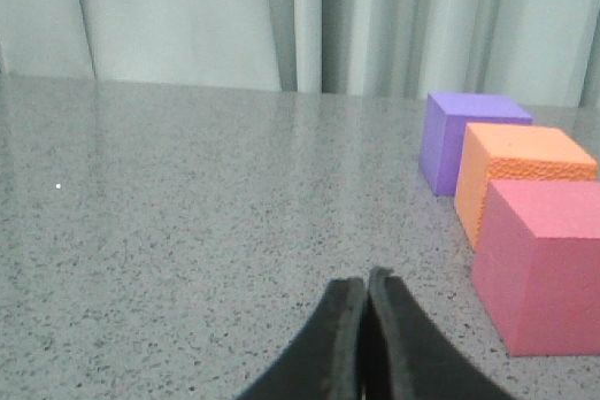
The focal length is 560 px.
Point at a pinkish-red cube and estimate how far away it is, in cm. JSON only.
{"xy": [568, 267], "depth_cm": 23.3}
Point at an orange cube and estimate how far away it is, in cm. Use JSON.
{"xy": [497, 151], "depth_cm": 31.3}
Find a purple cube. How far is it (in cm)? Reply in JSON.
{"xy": [451, 110], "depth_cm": 38.5}
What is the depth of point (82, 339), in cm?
23.6
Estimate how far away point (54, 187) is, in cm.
36.4
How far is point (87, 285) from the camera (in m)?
0.270
